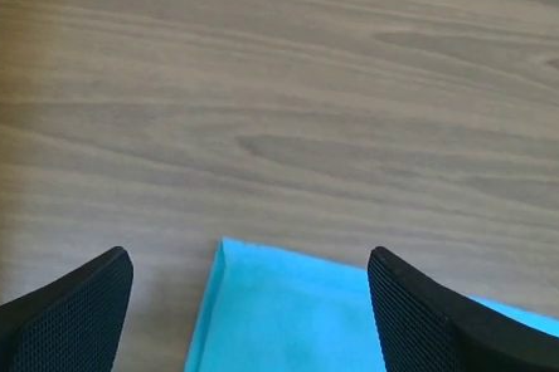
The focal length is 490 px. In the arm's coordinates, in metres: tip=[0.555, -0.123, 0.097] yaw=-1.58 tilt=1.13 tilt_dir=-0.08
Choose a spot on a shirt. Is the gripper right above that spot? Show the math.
Shirt: pixel (290, 367)
Going straight down, the gripper lands at: (228, 279)
Error right in the image ≈ 0.027 m
Error up in the image ≈ -0.039 m
Image right, in the arm's axes = (cos(yaw), sin(yaw)) = (cos(-1.58), sin(-1.58)) = (-0.009, -1.000)
Image up, in the arm's axes = (-sin(yaw), cos(yaw)) = (1.000, -0.009)
Move = error right × image right + error up × image up = 0.027 × (-0.009, -1.000) + (-0.039) × (1.000, -0.009) = (-0.039, -0.027) m
Target = tip + move = (0.555, -0.123) + (-0.039, -0.027) = (0.516, -0.150) m
Length of the move = √((-0.039)² + (-0.027)²) = 0.047 m
Lined up (within 0.02 m)? 0.047 ≥ 0.02, so no
